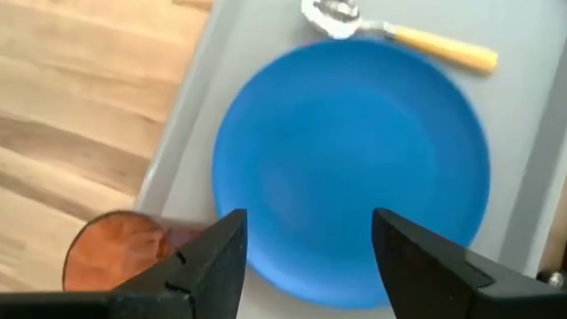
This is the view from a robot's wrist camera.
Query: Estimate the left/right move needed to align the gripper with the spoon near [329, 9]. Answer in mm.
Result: Right by 36 mm.
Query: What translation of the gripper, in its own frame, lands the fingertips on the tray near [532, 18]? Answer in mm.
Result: Right by 228 mm, up by 75 mm, forward by 247 mm.
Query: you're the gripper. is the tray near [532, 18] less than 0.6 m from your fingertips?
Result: Yep.
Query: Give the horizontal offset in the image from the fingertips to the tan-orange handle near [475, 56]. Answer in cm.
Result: Right by 17.0 cm.
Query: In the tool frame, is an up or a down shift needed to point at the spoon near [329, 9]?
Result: Up.
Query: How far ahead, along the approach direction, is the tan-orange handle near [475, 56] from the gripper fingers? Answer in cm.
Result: 22.8 cm.
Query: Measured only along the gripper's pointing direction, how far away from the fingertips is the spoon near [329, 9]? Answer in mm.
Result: 264 mm.
